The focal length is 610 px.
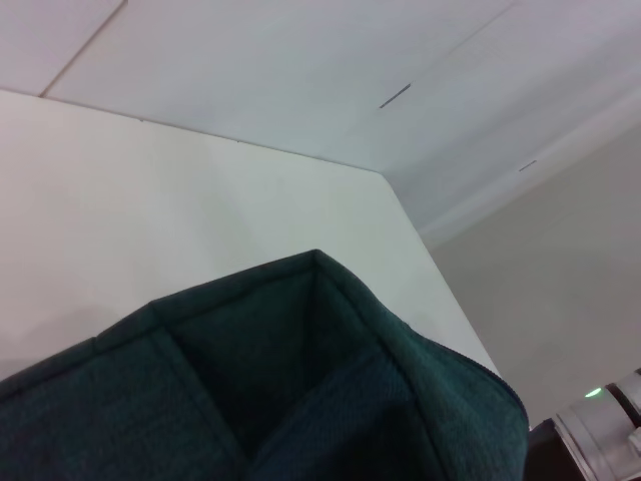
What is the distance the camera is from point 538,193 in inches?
54.47

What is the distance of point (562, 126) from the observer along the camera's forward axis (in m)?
1.068

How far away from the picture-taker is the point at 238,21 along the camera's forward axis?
437 mm

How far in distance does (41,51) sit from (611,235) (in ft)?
4.137

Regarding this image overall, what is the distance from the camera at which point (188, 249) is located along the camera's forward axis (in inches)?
17.76

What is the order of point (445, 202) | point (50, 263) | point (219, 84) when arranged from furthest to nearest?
1. point (445, 202)
2. point (219, 84)
3. point (50, 263)

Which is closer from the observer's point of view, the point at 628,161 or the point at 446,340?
the point at 446,340

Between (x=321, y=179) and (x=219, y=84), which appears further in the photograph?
(x=321, y=179)

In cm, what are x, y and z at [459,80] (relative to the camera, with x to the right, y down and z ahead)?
(16.5, -18.5, 69.8)

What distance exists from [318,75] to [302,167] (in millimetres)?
156

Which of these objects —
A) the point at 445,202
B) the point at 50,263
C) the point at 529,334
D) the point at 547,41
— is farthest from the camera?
the point at 529,334

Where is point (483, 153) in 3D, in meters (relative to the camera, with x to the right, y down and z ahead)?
(0.277, -0.146, 1.004)

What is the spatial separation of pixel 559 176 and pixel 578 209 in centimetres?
8.4

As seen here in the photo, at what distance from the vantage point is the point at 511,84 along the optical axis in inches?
30.75

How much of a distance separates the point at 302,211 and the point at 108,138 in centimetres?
23.9

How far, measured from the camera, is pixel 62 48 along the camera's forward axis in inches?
15.14

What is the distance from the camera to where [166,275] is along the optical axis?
0.417 meters

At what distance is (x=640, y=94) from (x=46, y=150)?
1054mm

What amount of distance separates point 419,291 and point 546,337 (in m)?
0.755

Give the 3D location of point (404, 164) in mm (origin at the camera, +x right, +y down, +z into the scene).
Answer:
(132, -115, 896)

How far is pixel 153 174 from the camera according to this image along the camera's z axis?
466 millimetres

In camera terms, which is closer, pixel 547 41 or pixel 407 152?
pixel 547 41

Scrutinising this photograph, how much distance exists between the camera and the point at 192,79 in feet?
1.560
